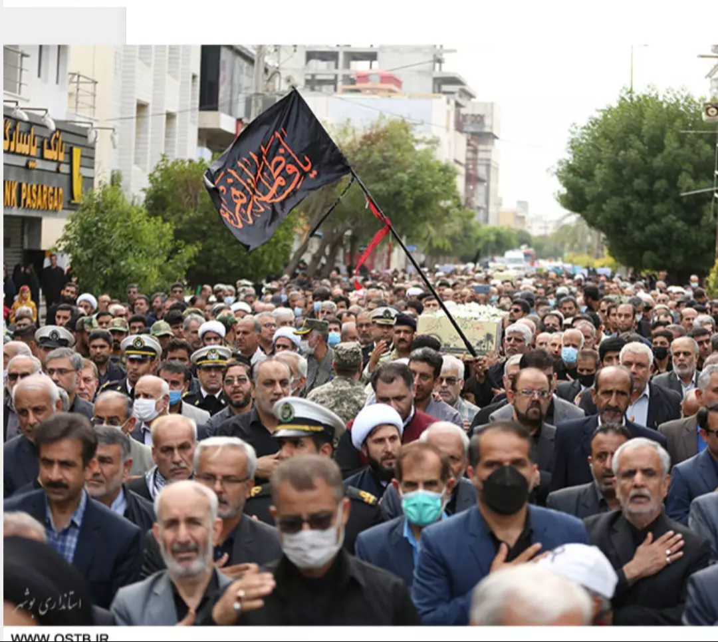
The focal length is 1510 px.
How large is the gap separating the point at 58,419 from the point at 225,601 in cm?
170

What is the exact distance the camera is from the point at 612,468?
6398mm

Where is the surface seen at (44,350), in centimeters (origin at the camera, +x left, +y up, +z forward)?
(265, -25, 1272)

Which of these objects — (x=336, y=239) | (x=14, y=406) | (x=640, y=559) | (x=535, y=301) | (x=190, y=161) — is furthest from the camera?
(x=336, y=239)

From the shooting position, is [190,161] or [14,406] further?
[190,161]

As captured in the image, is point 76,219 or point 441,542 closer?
point 441,542

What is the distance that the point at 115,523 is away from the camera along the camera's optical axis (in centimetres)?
610

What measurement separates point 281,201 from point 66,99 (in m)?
21.5

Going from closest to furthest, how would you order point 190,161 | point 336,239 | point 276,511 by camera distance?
point 276,511, point 190,161, point 336,239

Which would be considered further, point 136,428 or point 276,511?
point 136,428

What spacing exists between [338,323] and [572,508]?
8845 millimetres

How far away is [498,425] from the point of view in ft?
18.7

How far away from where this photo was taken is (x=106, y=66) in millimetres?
39812

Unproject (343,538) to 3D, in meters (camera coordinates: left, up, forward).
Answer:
(0.05, -0.73, 5.06)

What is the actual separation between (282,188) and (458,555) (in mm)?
7747

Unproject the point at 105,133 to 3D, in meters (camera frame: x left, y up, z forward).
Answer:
(6.72, 4.97, 39.97)

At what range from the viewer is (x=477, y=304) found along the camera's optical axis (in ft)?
70.2

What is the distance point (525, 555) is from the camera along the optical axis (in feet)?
17.4

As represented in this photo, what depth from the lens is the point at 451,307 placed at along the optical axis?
54.8 ft

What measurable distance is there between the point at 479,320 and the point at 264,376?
6.92 metres

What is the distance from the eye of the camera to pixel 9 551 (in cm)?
493

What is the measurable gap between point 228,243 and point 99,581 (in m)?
28.4

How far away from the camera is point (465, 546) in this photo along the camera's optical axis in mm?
5418
